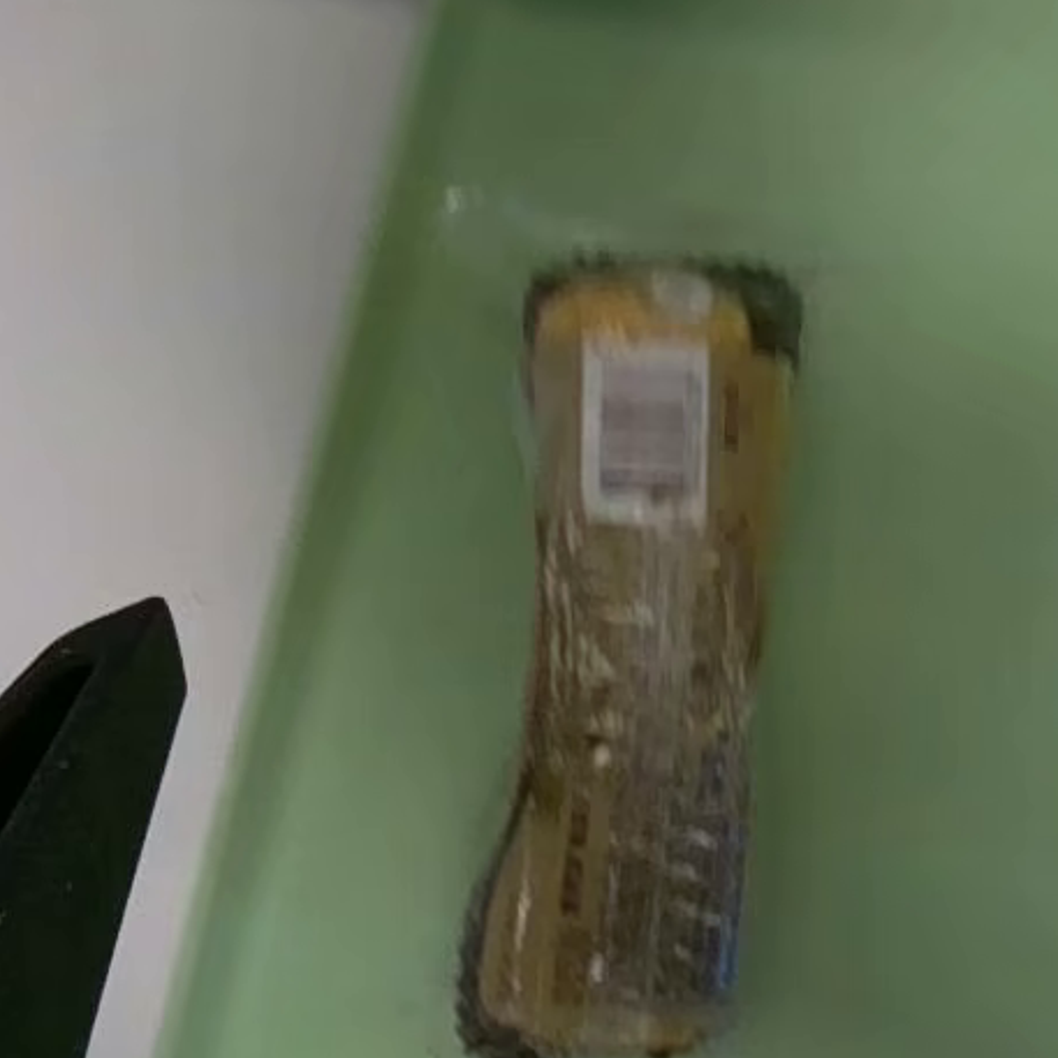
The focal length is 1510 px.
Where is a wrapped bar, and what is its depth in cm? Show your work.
Position in the image: (635, 670)
Edge pixels: (533, 655), (754, 677)
Apparent span = √((754 − 533)² + (677 − 655)²) = 222 px
Physical span ≈ 3.1 cm
Distance from the camera = focal length × physical span ÷ apparent span = 1510 × 3.1 ÷ 222 = 21.1 cm
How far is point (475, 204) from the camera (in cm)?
24.7
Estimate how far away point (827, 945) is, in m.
0.23
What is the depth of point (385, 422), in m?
0.25
